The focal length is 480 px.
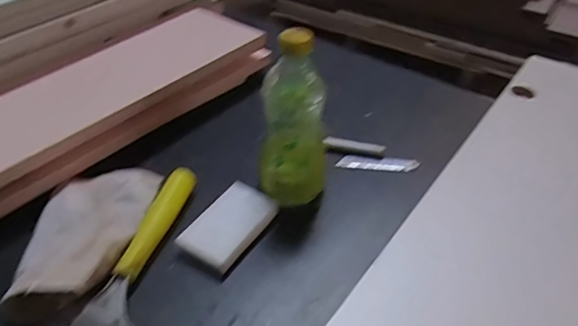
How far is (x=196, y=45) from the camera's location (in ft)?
2.93

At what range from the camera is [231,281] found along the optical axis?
471 millimetres

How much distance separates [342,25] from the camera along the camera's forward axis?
260.6 centimetres

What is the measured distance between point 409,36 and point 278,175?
208.0 centimetres

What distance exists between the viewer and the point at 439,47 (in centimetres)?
234.2

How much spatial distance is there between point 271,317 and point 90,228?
0.677 feet

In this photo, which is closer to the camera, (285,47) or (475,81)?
(285,47)

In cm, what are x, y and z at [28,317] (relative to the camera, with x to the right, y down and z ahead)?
(-23.3, 13.8, 42.8)

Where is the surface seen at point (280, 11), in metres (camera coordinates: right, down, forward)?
(-0.049, -0.840, 2.657)

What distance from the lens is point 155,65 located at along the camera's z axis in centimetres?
93.3

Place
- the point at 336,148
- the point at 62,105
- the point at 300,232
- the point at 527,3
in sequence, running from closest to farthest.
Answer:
the point at 300,232
the point at 336,148
the point at 62,105
the point at 527,3

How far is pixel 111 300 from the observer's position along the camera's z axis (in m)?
0.43

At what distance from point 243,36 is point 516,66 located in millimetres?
1837

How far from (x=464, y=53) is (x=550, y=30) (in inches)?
14.52

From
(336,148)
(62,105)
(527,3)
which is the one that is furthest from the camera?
(527,3)

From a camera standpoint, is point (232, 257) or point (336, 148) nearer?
point (232, 257)

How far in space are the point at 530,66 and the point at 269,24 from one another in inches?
85.15

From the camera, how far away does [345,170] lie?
0.60 meters

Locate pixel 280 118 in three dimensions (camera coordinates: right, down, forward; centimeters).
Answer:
(-0.8, -4.3, 46.7)

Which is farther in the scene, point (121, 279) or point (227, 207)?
point (227, 207)

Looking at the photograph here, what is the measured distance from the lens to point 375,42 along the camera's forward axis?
245.9 centimetres

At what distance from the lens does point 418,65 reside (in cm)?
244.7

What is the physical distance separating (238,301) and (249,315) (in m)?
0.02
